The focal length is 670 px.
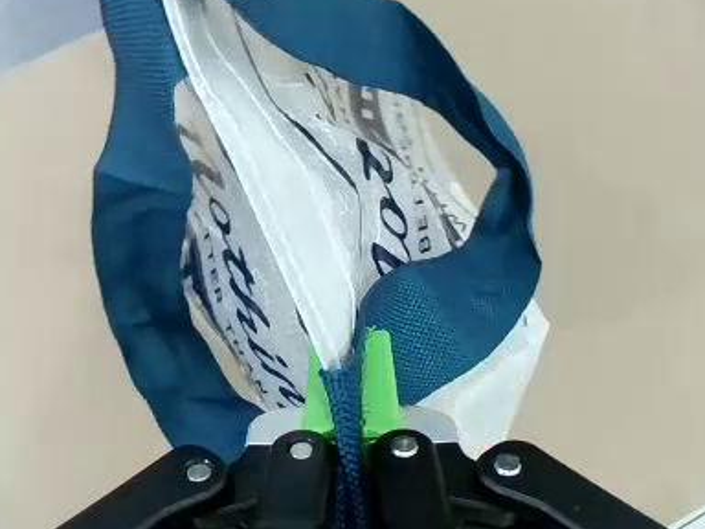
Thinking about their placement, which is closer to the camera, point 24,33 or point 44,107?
point 44,107

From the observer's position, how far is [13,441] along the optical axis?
49.8 centimetres

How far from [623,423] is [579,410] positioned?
0.05m

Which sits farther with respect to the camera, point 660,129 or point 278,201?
point 660,129

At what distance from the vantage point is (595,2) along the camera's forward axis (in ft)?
1.71

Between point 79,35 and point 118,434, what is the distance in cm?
101.1

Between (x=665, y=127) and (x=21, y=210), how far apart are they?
21.64 inches

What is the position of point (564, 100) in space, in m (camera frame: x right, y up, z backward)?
(0.177, 0.135, -0.523)

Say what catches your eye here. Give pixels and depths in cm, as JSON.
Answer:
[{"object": "shopping bag", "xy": [261, 180], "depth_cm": 13.5}]

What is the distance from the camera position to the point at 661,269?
0.54 m

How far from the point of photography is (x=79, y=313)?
1.638 feet

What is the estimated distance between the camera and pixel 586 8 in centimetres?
52.0

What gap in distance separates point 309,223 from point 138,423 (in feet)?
1.39

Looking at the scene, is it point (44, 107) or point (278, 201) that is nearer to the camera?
point (278, 201)

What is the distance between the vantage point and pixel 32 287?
0.49 metres

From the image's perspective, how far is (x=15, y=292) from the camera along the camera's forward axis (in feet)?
1.62

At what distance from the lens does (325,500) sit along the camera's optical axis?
0.10m

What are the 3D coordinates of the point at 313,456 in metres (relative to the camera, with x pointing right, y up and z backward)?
(-0.007, -0.033, -0.111)
